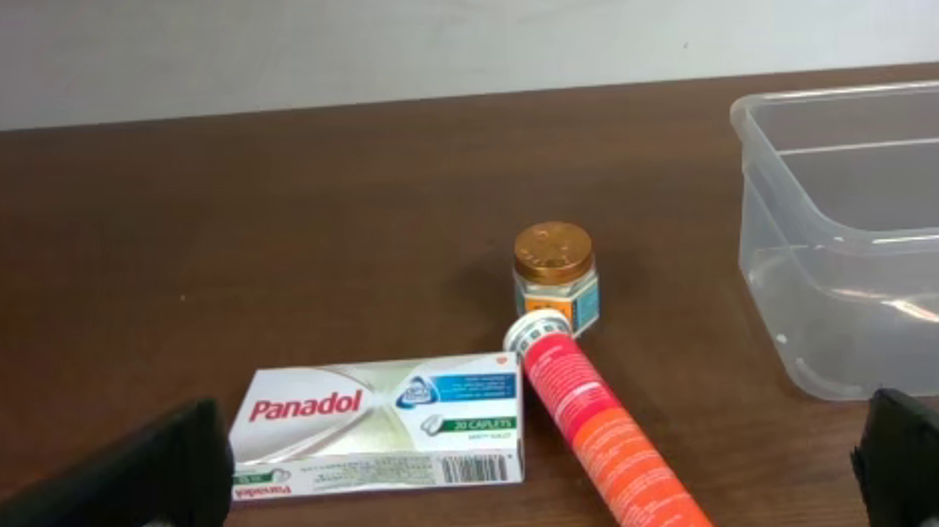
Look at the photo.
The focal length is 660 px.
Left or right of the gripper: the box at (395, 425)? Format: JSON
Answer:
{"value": "left"}
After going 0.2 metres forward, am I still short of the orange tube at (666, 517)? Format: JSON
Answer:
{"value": false}
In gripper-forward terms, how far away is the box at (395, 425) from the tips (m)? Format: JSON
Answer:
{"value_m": 0.127}
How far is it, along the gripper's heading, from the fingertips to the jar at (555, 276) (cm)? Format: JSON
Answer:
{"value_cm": 19.8}
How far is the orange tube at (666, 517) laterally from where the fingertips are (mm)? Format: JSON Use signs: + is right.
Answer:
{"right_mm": 41}
